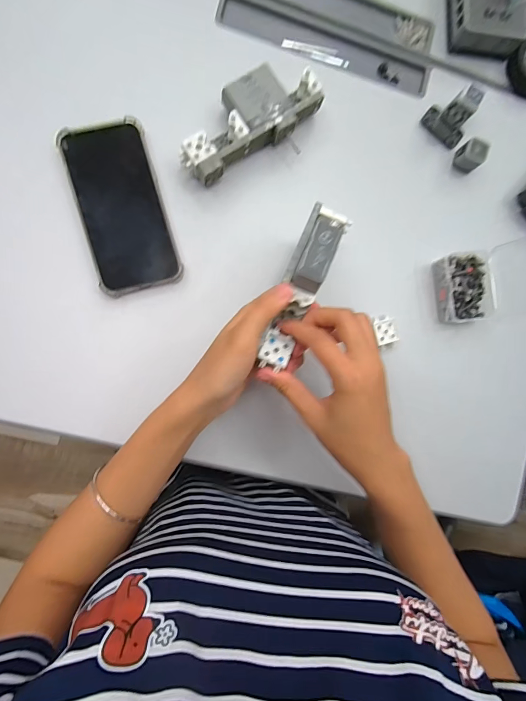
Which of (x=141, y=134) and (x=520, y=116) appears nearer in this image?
(x=141, y=134)

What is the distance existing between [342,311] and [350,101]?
274mm

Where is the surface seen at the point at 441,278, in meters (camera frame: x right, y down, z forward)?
(0.194, -0.078, 0.386)

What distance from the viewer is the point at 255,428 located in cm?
37.1

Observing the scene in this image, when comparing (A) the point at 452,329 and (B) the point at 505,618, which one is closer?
(A) the point at 452,329

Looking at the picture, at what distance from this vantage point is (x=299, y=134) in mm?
382

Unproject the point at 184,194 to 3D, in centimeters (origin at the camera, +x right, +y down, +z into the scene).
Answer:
(-8.0, -15.9, 36.3)

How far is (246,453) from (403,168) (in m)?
0.36

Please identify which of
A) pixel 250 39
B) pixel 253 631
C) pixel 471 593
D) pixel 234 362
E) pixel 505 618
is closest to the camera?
pixel 253 631

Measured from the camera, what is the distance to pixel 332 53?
1.287 ft

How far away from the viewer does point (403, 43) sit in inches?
15.84

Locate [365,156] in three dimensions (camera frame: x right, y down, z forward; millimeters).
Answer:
(115, -218, 398)

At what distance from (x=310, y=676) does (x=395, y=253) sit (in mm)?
383

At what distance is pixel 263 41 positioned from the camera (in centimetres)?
38.3

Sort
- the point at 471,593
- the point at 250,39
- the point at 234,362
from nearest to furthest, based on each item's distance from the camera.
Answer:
the point at 234,362 → the point at 471,593 → the point at 250,39

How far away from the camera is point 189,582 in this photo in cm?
21.2

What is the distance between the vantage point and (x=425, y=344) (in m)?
0.41

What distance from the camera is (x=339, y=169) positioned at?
1.295 feet

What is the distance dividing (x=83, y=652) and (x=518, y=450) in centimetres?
46.0

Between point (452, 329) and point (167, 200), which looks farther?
point (452, 329)

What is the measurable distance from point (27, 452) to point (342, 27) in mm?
1073

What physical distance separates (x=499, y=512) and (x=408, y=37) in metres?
0.55

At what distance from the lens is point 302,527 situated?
302mm
